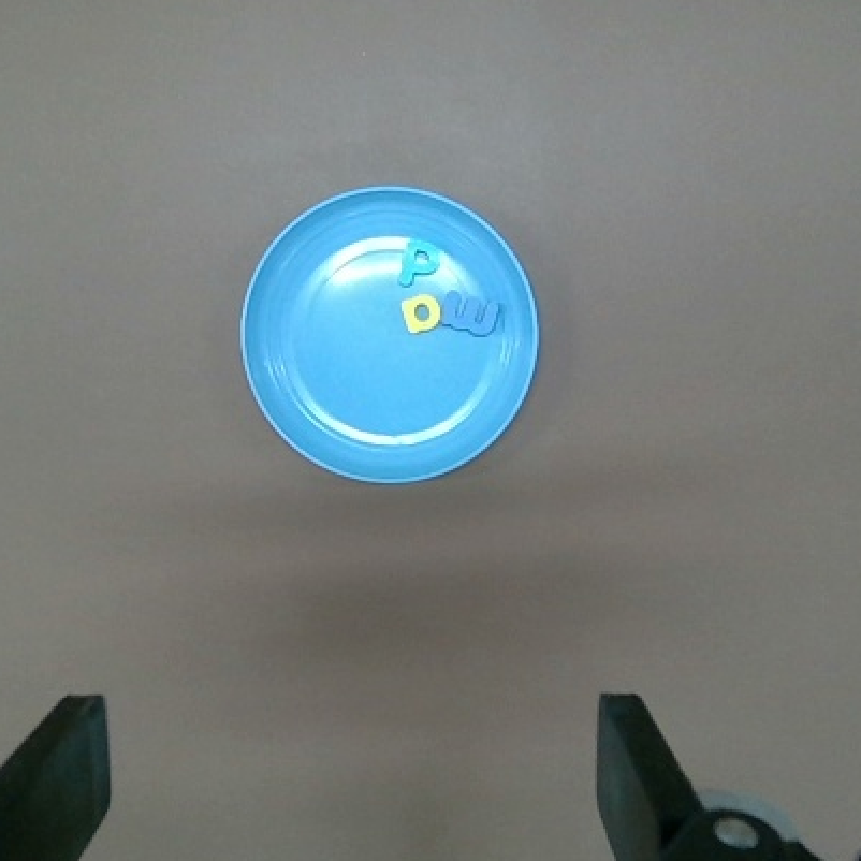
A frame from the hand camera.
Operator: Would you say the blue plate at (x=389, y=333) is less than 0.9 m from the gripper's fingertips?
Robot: Yes
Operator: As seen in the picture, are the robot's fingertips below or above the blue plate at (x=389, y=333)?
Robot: Below
